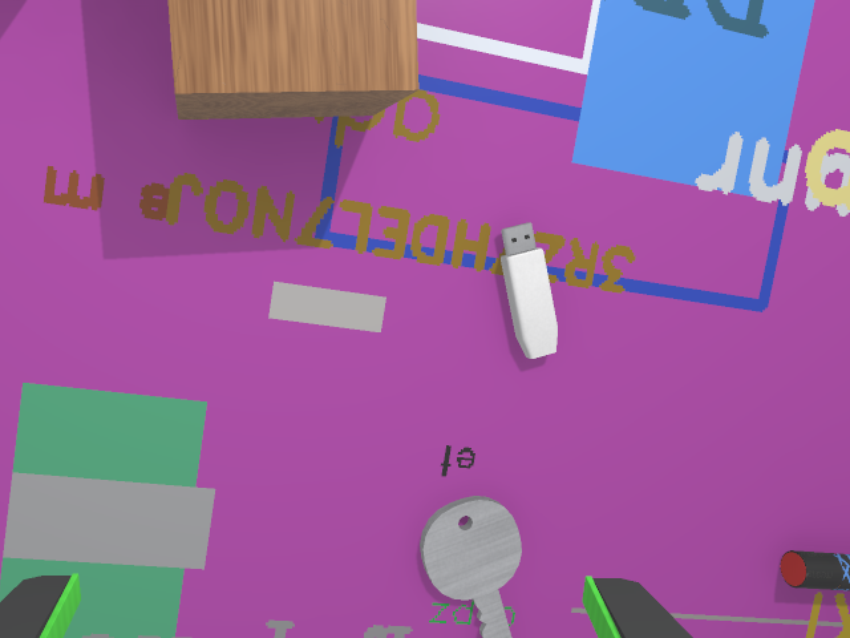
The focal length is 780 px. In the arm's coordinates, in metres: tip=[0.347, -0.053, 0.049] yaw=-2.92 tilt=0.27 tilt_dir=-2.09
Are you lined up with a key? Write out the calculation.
Key: at (473, 557)
Going straight down, the gripper lands at: (272, 427)
Gap right in the image ≈ 0.054 m
Gap up in the image ≈ -0.037 m
Image right, in the arm's axes = (cos(yaw), sin(yaw)) = (cos(-2.92), sin(-2.92)) = (-0.976, -0.220)
Image up, in the arm's axes = (-sin(yaw), cos(yaw)) = (0.220, -0.976)
Move = gap right * image right + gap up * image up = 0.054 * (-0.976, -0.220) + (-0.037) * (0.220, -0.976) = (-0.061, 0.024) m
New position = tip + move = (0.347, -0.053) + (-0.061, 0.024) = (0.286, -0.029) m
Length of the move = sqrt((-0.061)^2 + 0.024^2) = 0.066 m
Lined up (within 0.02 m)? 0.066 >= 0.02, so no
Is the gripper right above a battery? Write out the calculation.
Battery: at (849, 572)
Going straight down, the gripper lands at: (272, 427)
Gap right in the image ≈ 0.167 m
Gap up in the image ≈ -0.047 m
Image right, in the arm's axes = (cos(yaw), sin(yaw)) = (cos(-2.92), sin(-2.92)) = (-0.976, -0.220)
Image up, in the arm's axes = (-sin(yaw), cos(yaw)) = (0.220, -0.976)
Move = gap right * image right + gap up * image up = 0.167 * (-0.976, -0.220) + (-0.047) * (0.220, -0.976) = (-0.173, 0.009) m
New position = tip + move = (0.347, -0.053) + (-0.173, 0.009) = (0.174, -0.044) m
Length of the move = sqrt((-0.173)^2 + 0.009^2) = 0.173 m
Lined up (within 0.02 m)? 0.173 >= 0.02, so no
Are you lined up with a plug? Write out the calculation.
Plug: at (529, 291)
Going straight down, the gripper lands at: (272, 427)
Gap right in the image ≈ 0.065 m
Gap up in the image ≈ 0.035 m
Image right, in the arm's axes = (cos(yaw), sin(yaw)) = (cos(-2.92), sin(-2.92)) = (-0.976, -0.220)
Image up, in the arm's axes = (-sin(yaw), cos(yaw)) = (0.220, -0.976)
Move = gap right * image right + gap up * image up = 0.065 * (-0.976, -0.220) + 0.035 * (0.220, -0.976) = (-0.056, -0.048) m
New position = tip + move = (0.347, -0.053) + (-0.056, -0.048) = (0.291, -0.101) m
Length of the move = sqrt((-0.056)^2 + (-0.048)^2) = 0.074 m
Lined up (within 0.02 m)? 0.074 >= 0.02, so no
